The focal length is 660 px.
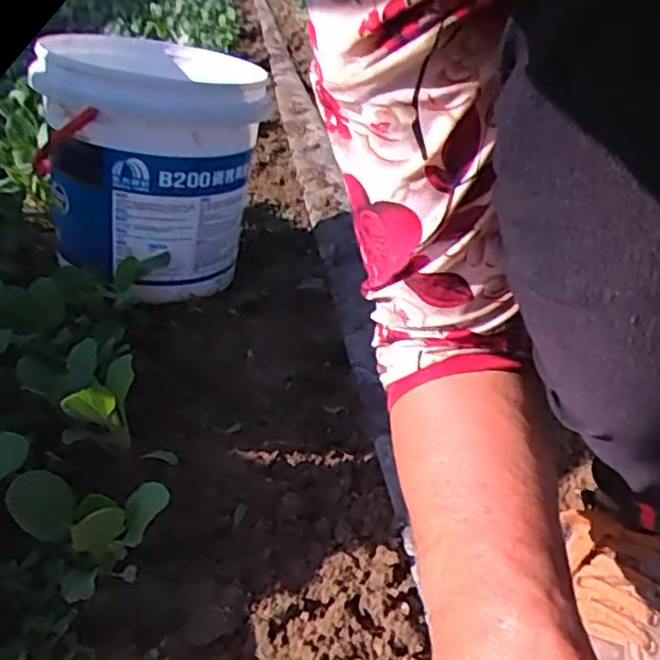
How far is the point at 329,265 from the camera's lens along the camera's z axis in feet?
3.037

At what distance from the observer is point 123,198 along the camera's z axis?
2.387 feet

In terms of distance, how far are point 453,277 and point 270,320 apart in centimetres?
52.2

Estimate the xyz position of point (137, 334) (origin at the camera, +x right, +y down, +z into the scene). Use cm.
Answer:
(-20.3, 0.4, 69.3)

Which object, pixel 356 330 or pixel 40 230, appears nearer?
pixel 356 330

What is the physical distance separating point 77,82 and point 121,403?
35.5 cm

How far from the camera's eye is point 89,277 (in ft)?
2.374

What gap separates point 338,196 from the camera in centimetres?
112.8

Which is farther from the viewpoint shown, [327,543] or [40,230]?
[40,230]

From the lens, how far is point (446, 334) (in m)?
0.314

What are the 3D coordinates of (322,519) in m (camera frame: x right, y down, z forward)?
(-0.006, 0.144, 0.497)

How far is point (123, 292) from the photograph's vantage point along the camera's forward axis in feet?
2.388

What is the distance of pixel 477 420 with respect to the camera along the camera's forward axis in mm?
287

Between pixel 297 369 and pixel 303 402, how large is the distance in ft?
0.169

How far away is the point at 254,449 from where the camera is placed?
58.1 cm

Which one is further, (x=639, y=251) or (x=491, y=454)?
(x=491, y=454)

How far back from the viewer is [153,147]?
2.301ft

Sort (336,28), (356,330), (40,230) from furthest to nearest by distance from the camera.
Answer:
(40,230)
(356,330)
(336,28)

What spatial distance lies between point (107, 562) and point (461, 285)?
317mm

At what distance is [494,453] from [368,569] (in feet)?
0.727

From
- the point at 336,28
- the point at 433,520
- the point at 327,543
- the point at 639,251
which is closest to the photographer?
the point at 639,251

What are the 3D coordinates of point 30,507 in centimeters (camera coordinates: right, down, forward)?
(-18.3, 10.9, 40.1)

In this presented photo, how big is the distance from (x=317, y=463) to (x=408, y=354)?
0.285 meters
